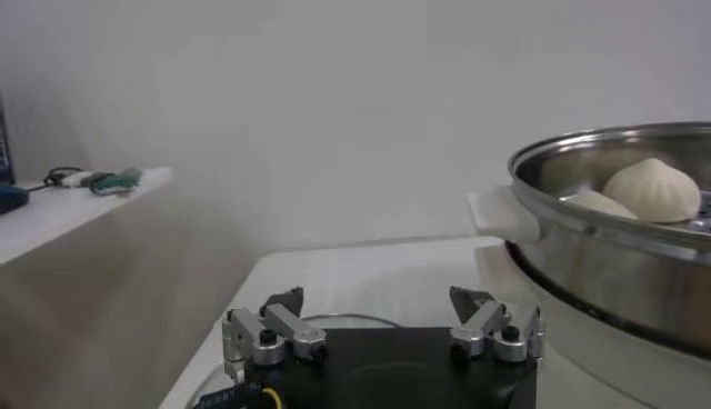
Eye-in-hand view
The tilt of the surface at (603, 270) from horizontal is 89°.
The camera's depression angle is 21°.
